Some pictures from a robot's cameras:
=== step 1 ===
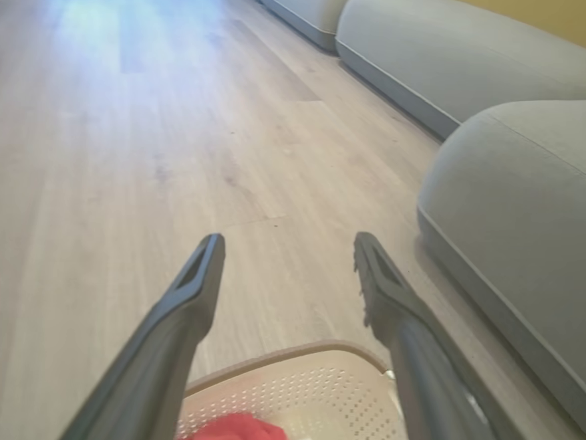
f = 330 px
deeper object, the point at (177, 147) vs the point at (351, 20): the point at (351, 20)
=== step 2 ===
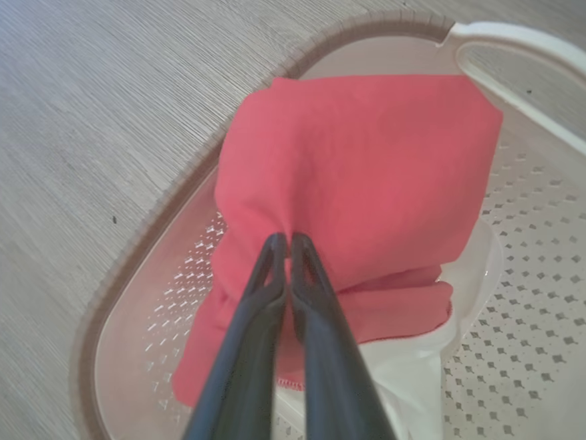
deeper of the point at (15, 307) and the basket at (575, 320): the point at (15, 307)
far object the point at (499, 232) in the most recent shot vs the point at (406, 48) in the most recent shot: the point at (499, 232) in the most recent shot
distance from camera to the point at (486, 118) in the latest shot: 14.1 cm
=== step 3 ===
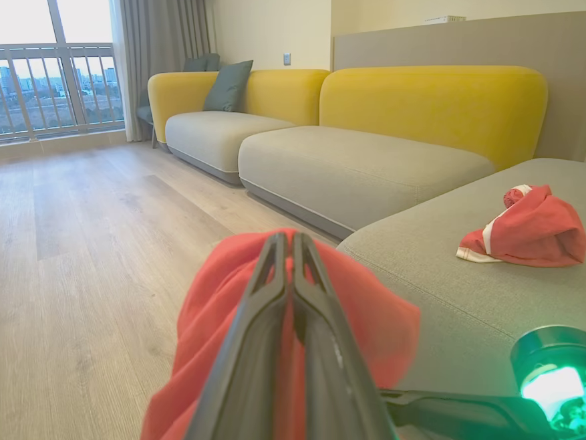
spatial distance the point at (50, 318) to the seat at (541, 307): 124.0 cm
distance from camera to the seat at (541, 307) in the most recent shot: 45.9 cm
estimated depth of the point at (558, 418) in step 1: 52.1 cm
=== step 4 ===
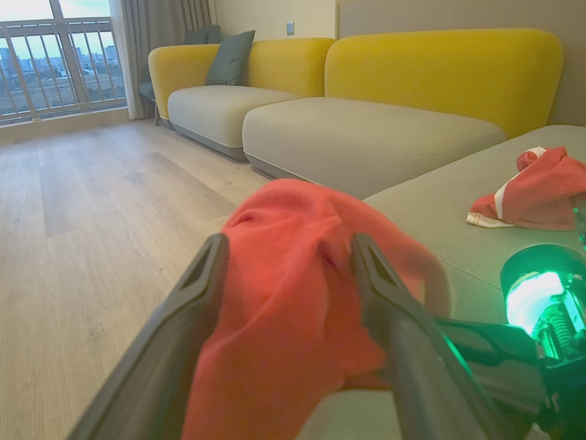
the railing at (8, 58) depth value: 281.6 cm
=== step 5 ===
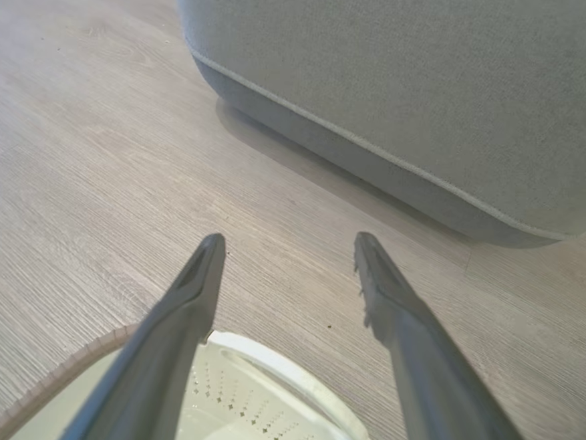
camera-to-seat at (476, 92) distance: 28.7 cm
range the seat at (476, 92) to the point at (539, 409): 36.3 cm
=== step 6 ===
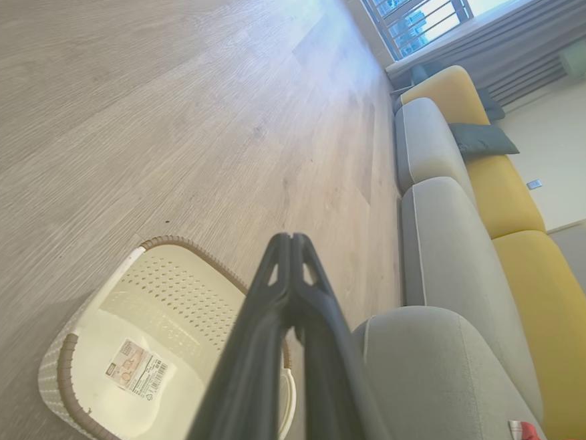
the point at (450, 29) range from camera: 337.0 cm
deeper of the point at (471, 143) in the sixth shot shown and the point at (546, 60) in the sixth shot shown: the point at (546, 60) in the sixth shot shown
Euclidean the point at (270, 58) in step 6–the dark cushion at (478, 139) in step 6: 213.8 cm
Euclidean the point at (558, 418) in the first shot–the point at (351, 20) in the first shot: 160.2 cm
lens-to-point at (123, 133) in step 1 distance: 95.2 cm
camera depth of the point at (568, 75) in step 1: 80.6 cm
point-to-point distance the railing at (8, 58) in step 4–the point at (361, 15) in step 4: 313.3 cm
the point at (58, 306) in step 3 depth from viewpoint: 105.0 cm
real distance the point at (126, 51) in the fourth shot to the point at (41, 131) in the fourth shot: 110.6 cm
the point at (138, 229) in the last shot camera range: 57.2 cm
